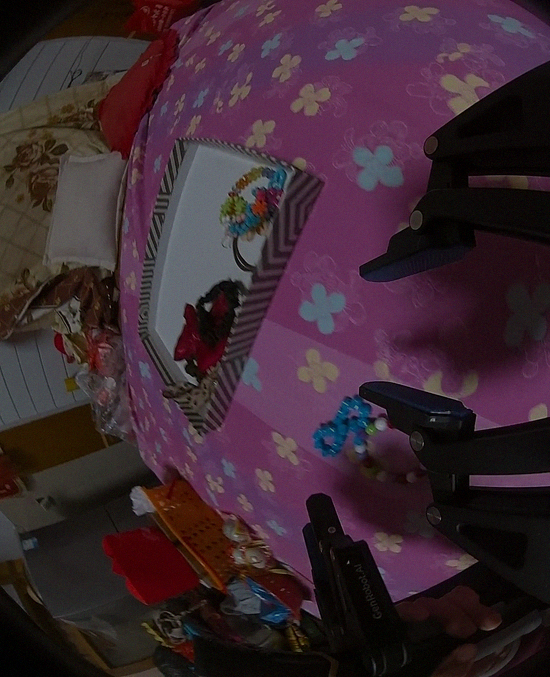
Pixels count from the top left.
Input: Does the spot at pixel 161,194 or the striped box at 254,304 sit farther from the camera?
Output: spot at pixel 161,194
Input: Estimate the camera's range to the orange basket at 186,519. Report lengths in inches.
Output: 17.5
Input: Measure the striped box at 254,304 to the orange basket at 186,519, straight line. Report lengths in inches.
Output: 21.6
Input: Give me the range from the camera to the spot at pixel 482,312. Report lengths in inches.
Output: 5.1
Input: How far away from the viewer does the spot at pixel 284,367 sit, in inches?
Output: 9.4
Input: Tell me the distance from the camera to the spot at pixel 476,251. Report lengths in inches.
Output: 4.9
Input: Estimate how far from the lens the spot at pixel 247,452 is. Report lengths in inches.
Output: 12.5
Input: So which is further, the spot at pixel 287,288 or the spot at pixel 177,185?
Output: spot at pixel 177,185
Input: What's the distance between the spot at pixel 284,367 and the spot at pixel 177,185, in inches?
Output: 11.0
